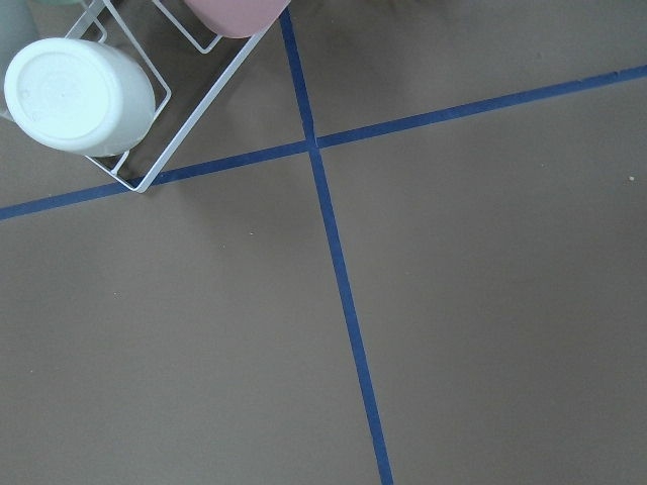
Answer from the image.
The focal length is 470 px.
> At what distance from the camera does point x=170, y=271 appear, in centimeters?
About 40.5cm
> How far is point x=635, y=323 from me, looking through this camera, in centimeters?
About 39.6cm
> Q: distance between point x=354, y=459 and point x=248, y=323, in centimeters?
About 14.6cm
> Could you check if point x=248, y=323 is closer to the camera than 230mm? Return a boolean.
False
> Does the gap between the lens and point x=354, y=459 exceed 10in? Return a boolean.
True
